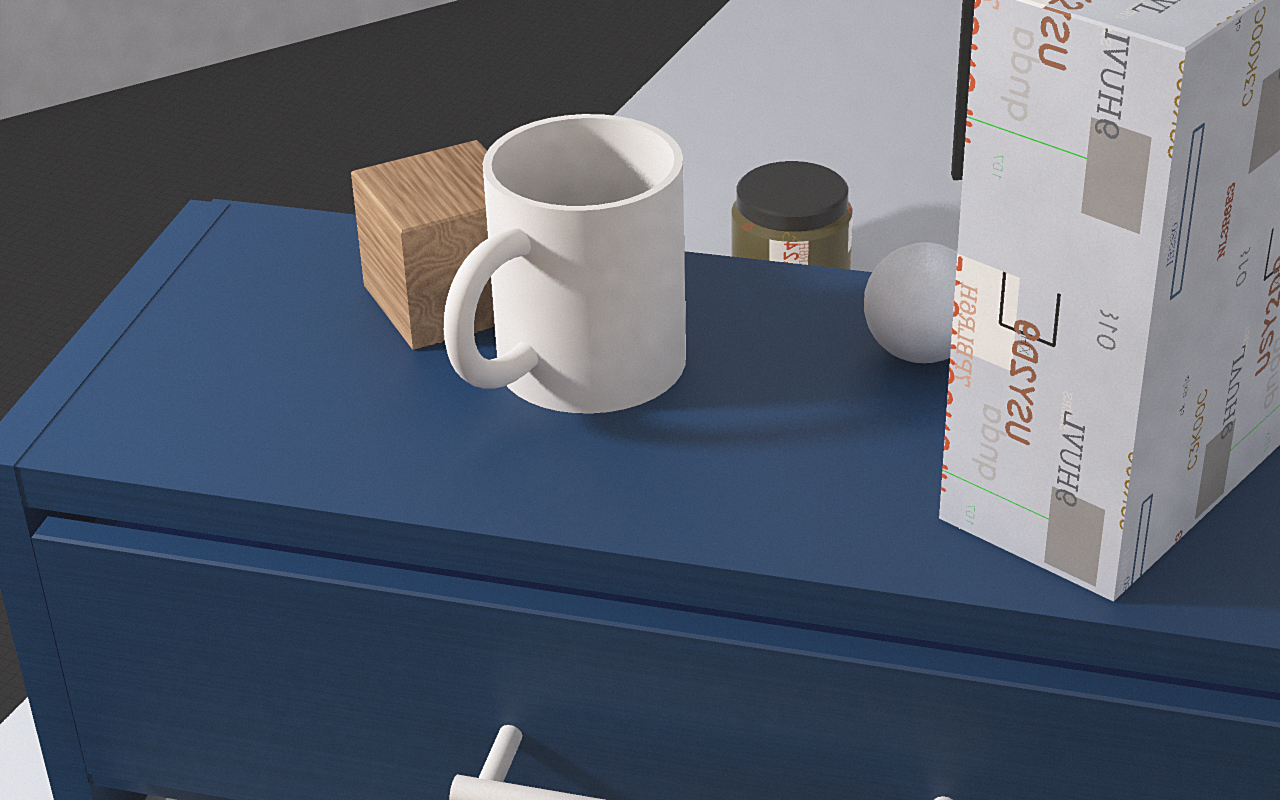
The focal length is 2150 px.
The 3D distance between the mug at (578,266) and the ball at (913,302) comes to 11.9 cm.
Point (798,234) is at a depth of 151.7 cm.
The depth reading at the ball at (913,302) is 74.4 cm.
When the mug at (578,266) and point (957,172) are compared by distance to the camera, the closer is the mug at (578,266).
